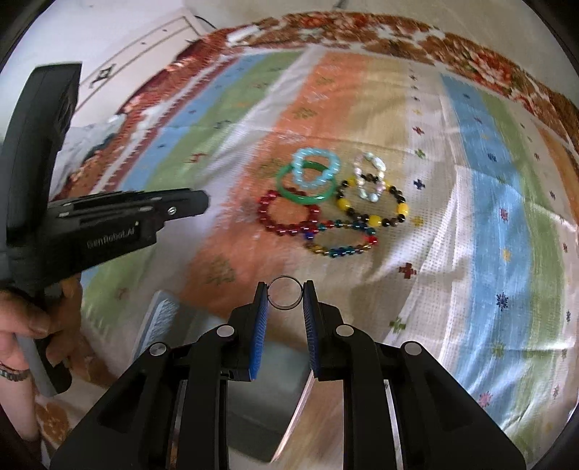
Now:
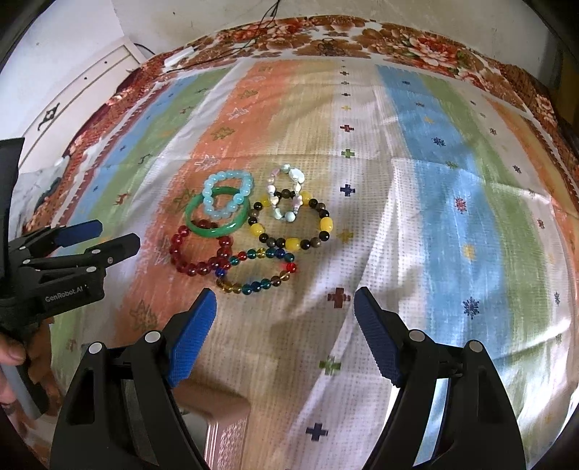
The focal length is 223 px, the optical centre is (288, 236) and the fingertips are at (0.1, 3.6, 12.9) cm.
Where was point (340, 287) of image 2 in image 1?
[409, 263]
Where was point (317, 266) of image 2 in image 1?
[393, 243]
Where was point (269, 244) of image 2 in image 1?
[355, 218]
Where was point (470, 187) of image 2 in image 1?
[513, 202]
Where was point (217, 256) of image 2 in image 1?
[307, 221]
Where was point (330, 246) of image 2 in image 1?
[405, 228]
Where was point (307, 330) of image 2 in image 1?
[380, 294]
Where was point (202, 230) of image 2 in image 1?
[294, 196]
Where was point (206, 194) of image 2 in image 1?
[296, 165]
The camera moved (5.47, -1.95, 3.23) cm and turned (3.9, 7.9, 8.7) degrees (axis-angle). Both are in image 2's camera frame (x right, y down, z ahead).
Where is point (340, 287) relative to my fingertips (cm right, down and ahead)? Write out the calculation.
In image 1: (409, 263)
Lens distortion: too large to triangulate
Depth ≈ 18.3 cm
Right of the camera ≈ 4.4 cm
Down from the camera ≈ 4.3 cm
Offset = (right, down, depth) - fingertips = (4.4, 4.3, 18.3) - (0.1, 3.6, 12.9) = (4.3, 0.7, 5.4) cm
Between the fingers? no
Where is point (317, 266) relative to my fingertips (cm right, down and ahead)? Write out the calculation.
In image 1: (393, 243)
Lens distortion: too large to triangulate
Depth ≈ 19.5 cm
Right of the camera = (x - centre x) * depth / focal length = (317 - 288) * 19.5 / 223 = 2.5 cm
Down from the camera = (y - centre y) * depth / focal length = (266 - 236) * 19.5 / 223 = 2.6 cm
Offset = (right, down, depth) - fingertips = (2.5, 2.6, 19.5) - (0.1, 3.6, 12.9) = (2.4, -1.0, 6.6) cm
Between the fingers? no
